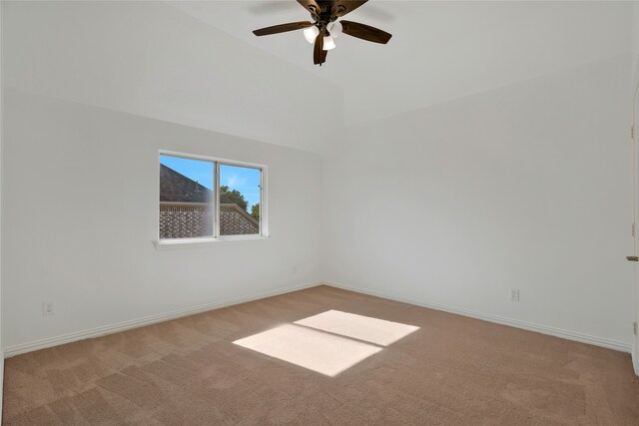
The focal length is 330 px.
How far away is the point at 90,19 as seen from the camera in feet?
7.70

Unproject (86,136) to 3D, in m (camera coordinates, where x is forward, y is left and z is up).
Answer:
(3.07, 2.17, 0.72)

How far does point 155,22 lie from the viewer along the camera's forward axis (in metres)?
2.54

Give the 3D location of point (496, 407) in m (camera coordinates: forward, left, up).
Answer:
(2.01, -1.08, -1.19)

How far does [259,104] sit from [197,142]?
0.87 metres

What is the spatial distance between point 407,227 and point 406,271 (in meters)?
0.58

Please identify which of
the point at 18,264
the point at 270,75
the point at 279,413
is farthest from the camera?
the point at 270,75

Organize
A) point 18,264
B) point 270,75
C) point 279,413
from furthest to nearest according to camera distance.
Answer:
point 270,75 → point 18,264 → point 279,413

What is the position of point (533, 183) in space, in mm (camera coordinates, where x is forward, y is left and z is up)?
(3309, -2150, 301)

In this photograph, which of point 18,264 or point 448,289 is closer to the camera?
point 18,264

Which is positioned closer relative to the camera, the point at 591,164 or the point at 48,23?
the point at 48,23

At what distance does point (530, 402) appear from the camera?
6.77ft

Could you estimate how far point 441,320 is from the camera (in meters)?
3.64

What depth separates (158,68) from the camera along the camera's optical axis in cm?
291

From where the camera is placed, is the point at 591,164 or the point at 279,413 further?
the point at 591,164

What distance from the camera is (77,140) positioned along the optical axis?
3018mm

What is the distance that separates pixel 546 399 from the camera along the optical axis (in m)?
2.10

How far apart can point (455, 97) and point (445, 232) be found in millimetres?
1592

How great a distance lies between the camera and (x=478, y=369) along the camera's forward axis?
2.49 metres

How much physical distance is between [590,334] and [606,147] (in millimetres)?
1697

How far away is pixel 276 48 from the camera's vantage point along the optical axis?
3.17 meters

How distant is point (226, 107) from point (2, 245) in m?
2.31

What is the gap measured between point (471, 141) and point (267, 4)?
2.58 m
